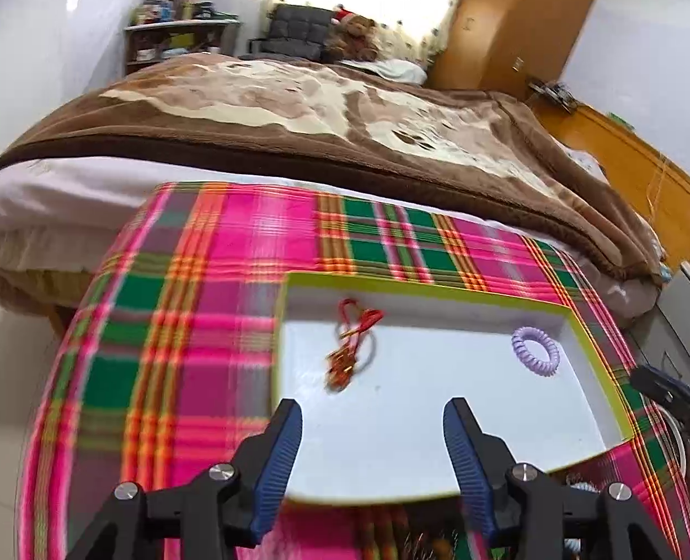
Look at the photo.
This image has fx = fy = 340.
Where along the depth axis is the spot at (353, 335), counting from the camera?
Roughly 23.6 centimetres
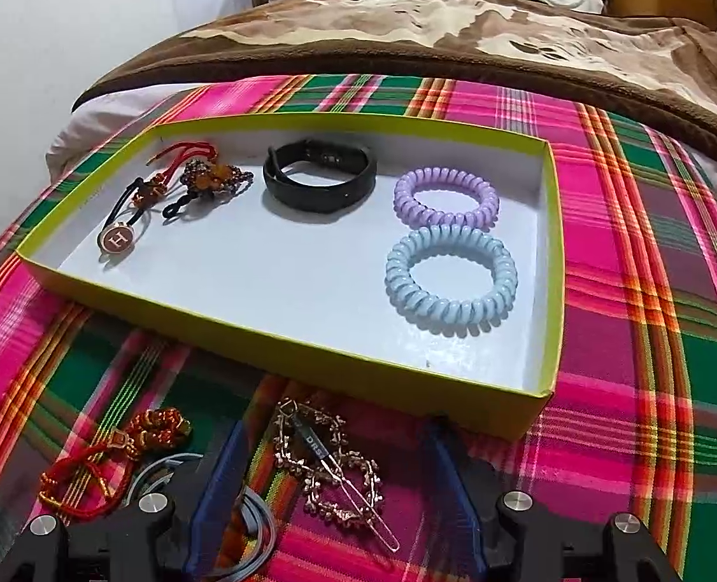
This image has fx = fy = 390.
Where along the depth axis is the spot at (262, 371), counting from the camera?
Roughly 14.2 centimetres
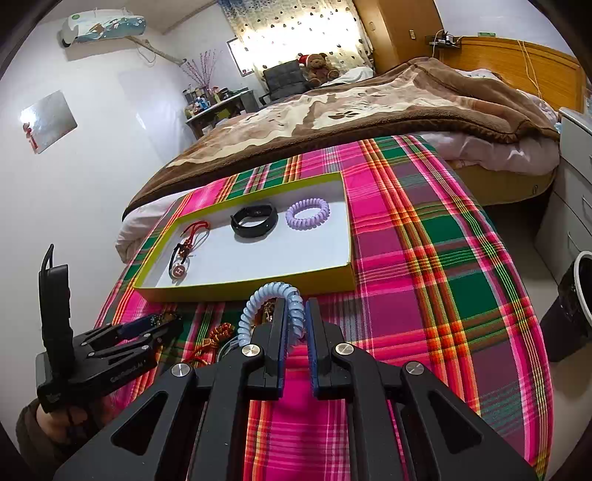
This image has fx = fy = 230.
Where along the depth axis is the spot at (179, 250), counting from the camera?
Roughly 30.8 centimetres
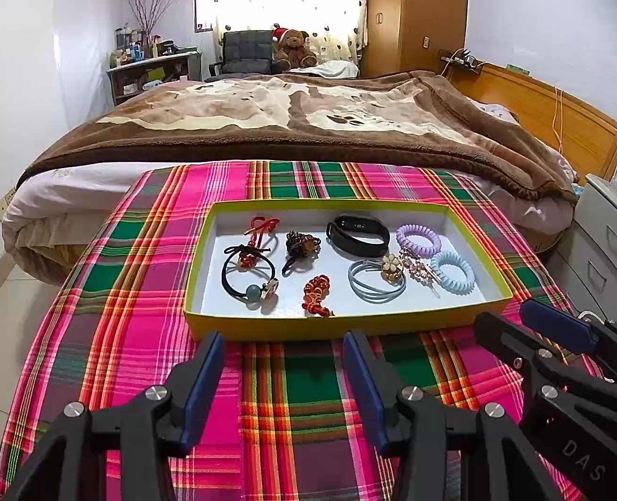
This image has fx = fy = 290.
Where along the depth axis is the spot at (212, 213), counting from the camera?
Roughly 28.7 centimetres
